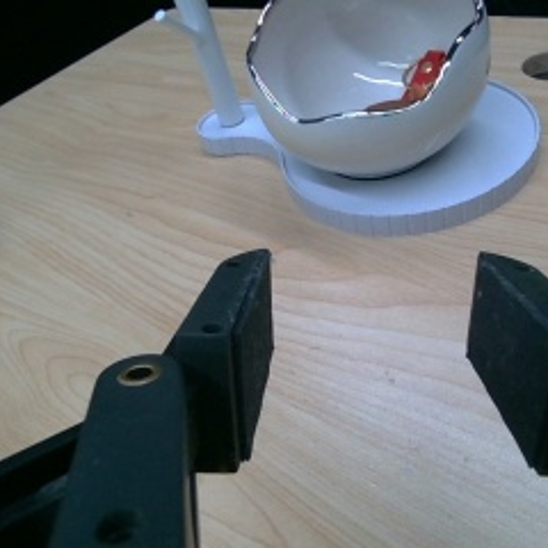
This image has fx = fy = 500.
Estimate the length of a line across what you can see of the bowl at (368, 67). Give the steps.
Real size ≈ 12.3 cm
Edge pixels: (252, 89), (482, 89)
Size in pixels = 482 - 252 = 230 px
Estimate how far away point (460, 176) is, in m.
0.286
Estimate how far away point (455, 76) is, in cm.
24.4
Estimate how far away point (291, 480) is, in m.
0.199
